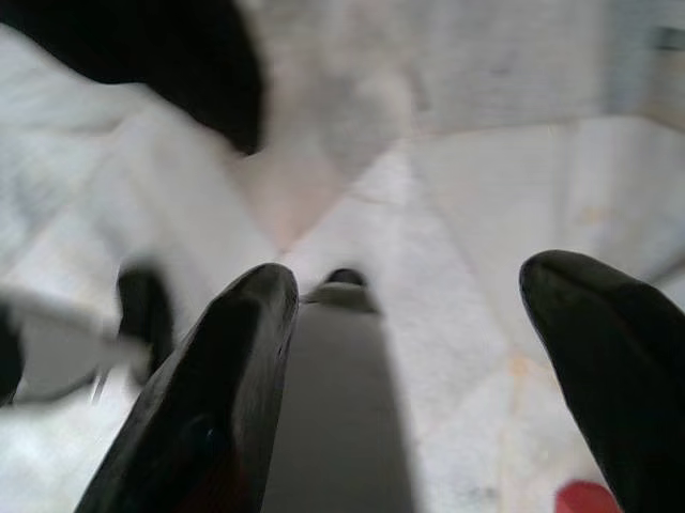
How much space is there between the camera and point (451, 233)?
1.996ft

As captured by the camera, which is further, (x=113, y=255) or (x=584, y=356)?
(x=113, y=255)

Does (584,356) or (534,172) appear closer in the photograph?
(584,356)

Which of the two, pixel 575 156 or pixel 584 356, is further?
pixel 575 156

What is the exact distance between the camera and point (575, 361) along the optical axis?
0.265ft

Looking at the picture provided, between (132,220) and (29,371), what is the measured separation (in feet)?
1.009

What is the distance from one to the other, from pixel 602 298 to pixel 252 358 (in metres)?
0.058

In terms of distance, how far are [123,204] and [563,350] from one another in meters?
0.664

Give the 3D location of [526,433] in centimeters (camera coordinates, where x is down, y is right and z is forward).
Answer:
(25.3, 25.6, 60.5)

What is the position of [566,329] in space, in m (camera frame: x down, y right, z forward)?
(0.015, 0.043, 0.083)

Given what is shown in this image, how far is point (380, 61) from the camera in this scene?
0.618 meters

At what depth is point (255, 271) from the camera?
91 millimetres

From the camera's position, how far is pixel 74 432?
2.097ft

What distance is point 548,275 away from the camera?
0.295ft

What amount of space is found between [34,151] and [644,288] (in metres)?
0.782

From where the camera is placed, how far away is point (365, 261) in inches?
24.17

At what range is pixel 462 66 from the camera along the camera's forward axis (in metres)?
0.611

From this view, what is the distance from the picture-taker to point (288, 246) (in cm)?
62.0

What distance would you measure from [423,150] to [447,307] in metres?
0.224

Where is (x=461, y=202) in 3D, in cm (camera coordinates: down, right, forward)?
(-7.1, 16.7, 60.8)

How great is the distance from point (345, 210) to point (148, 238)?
0.290 meters
